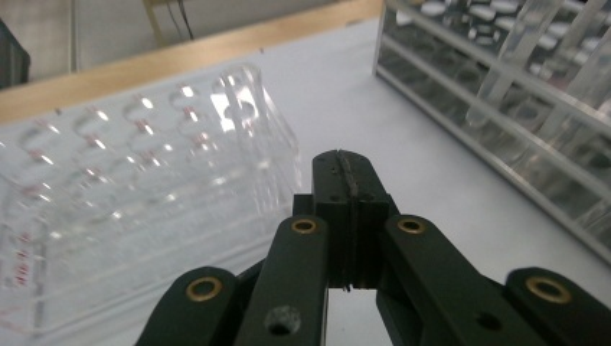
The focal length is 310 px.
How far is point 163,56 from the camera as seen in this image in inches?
14.66

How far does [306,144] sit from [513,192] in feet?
0.491

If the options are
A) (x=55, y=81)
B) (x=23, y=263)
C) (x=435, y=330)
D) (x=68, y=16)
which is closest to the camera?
(x=435, y=330)

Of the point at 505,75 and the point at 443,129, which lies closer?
the point at 505,75

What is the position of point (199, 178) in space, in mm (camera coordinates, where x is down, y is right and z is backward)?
(3, -58, -173)

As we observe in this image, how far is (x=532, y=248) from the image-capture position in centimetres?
18.6

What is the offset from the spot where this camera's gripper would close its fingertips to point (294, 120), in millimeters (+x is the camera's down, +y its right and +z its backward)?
(-47, -19, -153)

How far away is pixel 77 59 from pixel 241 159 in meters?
2.005

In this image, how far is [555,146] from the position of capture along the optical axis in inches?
7.05

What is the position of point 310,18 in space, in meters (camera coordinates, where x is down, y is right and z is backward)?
(-0.215, 0.007, -0.432)

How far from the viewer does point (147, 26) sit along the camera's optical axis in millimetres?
1904

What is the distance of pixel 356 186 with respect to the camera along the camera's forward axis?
3.49 inches

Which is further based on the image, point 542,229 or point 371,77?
point 371,77

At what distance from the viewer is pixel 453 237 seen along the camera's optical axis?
192mm

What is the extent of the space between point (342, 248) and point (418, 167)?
16.4cm

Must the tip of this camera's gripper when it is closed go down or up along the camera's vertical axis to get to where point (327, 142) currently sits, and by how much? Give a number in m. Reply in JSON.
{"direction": "up", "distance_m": 0.027}

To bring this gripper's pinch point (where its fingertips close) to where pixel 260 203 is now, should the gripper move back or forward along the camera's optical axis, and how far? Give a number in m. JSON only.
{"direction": "forward", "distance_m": 0.078}

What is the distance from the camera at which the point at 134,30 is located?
1.875m

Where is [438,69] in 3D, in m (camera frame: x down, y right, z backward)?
(-0.077, 0.099, -0.232)

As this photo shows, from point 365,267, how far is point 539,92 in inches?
6.28

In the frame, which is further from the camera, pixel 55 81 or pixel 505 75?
pixel 55 81

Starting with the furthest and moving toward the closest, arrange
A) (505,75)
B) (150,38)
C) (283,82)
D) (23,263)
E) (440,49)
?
1. (150,38)
2. (283,82)
3. (440,49)
4. (505,75)
5. (23,263)

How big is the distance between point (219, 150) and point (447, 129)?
18.2 cm

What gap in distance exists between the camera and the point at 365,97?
0.283 m

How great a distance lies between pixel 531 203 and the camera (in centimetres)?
20.6

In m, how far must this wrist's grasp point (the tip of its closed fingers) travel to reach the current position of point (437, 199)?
0.127

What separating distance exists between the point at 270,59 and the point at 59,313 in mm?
268
